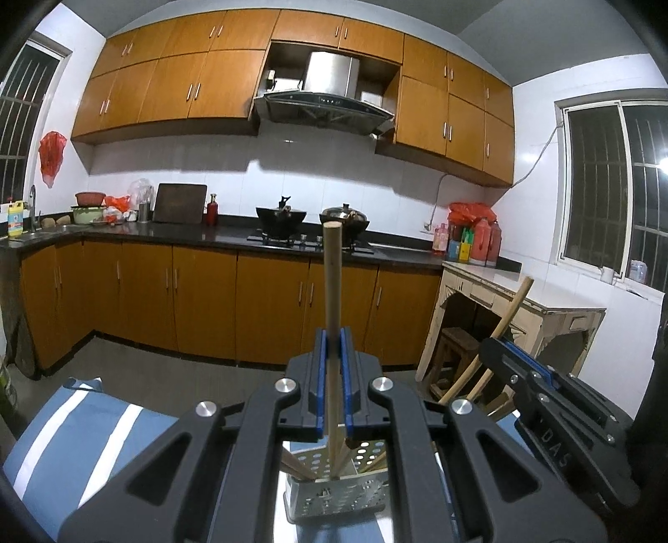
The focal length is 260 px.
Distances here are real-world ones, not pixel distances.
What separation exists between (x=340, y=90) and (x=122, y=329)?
208.0cm

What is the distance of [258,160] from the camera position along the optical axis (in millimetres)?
1644

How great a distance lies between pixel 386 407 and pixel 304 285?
127.1cm

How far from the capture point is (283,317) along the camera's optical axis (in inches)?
53.66

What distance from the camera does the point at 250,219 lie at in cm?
171.7

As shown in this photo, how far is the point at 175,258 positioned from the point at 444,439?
55.88 inches

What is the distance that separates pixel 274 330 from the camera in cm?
137.7

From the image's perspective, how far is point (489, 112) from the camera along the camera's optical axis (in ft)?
4.730

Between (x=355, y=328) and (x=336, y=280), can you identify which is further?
(x=355, y=328)

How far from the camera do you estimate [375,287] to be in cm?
140.0

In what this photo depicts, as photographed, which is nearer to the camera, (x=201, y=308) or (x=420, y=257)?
(x=201, y=308)

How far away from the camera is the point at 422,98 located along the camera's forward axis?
1.355m

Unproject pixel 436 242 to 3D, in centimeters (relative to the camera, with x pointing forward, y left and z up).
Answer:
(191.7, -82.4, 23.9)

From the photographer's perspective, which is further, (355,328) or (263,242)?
(355,328)

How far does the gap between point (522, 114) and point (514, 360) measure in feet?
7.778

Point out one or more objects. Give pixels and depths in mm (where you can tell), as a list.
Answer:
- dark counter (234, 236)
- perforated metal utensil holder (337, 499)
- upright wooden stick (332, 284): 100 mm

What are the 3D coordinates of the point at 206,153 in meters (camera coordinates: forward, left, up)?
(1.561, 0.928, 0.867)

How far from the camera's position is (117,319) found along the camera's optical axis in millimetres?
1190
